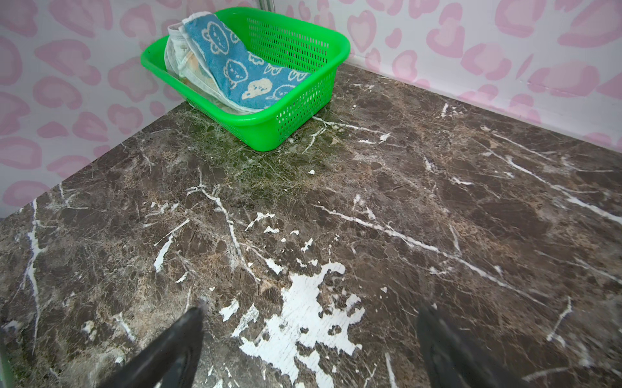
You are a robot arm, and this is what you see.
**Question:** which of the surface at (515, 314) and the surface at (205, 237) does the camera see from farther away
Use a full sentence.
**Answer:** Comparing the surface at (205, 237) and the surface at (515, 314), the more distant object is the surface at (205, 237).

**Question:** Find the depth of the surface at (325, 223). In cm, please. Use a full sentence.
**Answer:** Relative to the camera, the surface at (325, 223) sits at a depth of 30.3cm.

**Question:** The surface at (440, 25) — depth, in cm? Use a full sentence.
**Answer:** The camera is separated from the surface at (440, 25) by 38.8cm.

